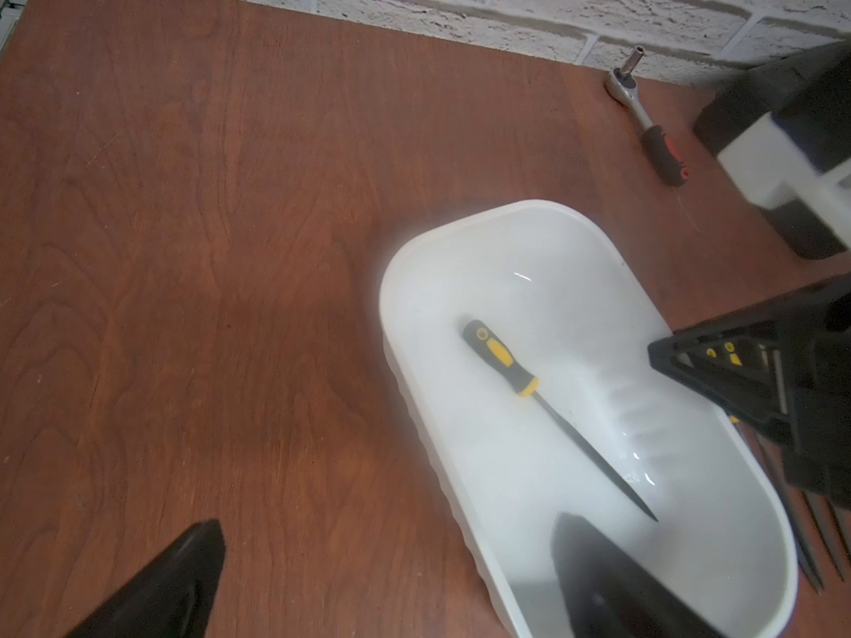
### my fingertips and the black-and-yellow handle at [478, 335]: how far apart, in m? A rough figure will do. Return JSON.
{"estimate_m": 0.18}

